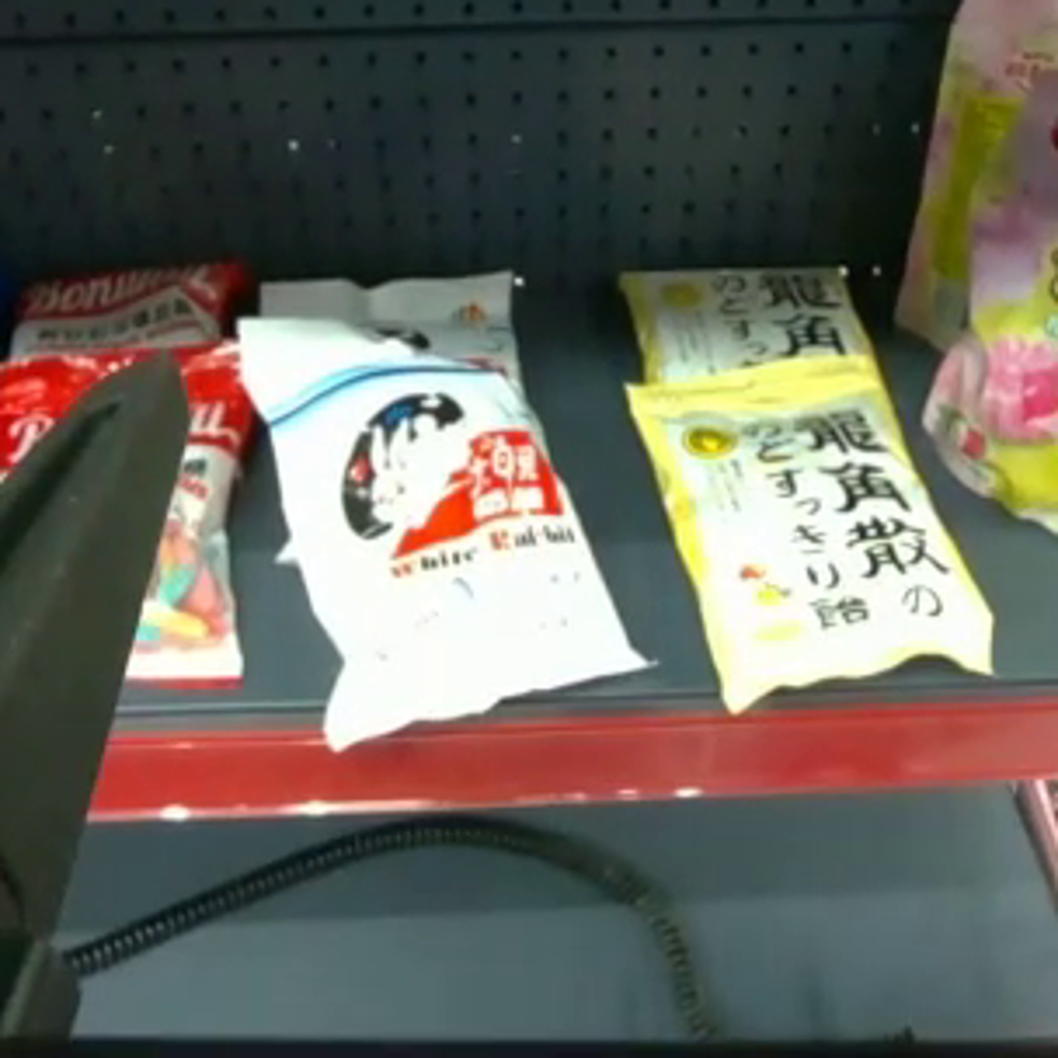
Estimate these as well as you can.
- Would the yellow bag near (812, 520) get closer to the centre if the camera's view shifted left?
a) yes b) no
- b) no
- Moving the yellow bag near (812, 520) which way, right or left, would make it more off-centre in the picture?
a) right b) left
- a) right
